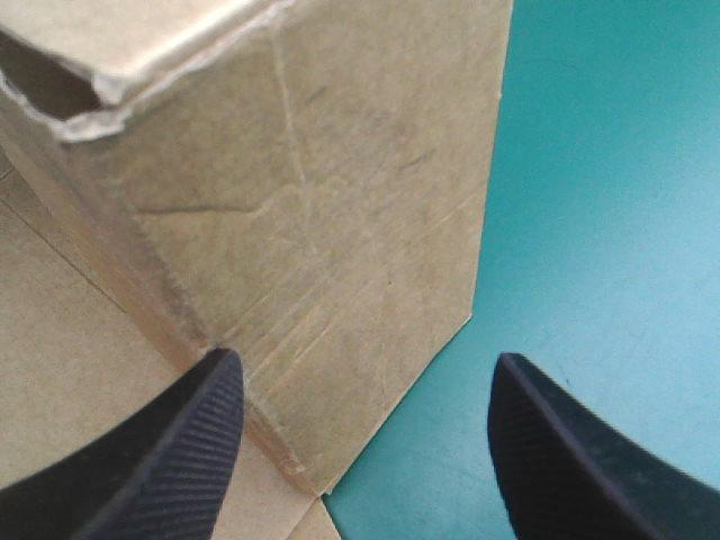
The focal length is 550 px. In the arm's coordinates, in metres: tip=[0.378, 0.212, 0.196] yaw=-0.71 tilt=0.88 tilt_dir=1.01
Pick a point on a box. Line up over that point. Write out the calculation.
Box: pixel (261, 169)
Going straight down, the gripper lands at: (407, 465)
Error right in the image ~ -0.013 m
Error up in the image ~ 0.027 m
Image right, in the arm's axes = (cos(yaw), sin(yaw)) = (cos(-0.71), sin(-0.71)) = (0.758, -0.652)
Image up, in the arm's axes = (-sin(yaw), cos(yaw)) = (0.652, 0.758)
Move = error right * image right + error up * image up = -0.013 * (0.758, -0.652) + 0.027 * (0.652, 0.758) = (0.008, 0.029) m
Target = tip + move = (0.378, 0.212) + (0.008, 0.029) = (0.386, 0.241) m
Distance to move = sqrt(0.008**2 + 0.029**2) = 0.030 m
Lined up already (within 0.02 m)? 0.030 >= 0.02, so no
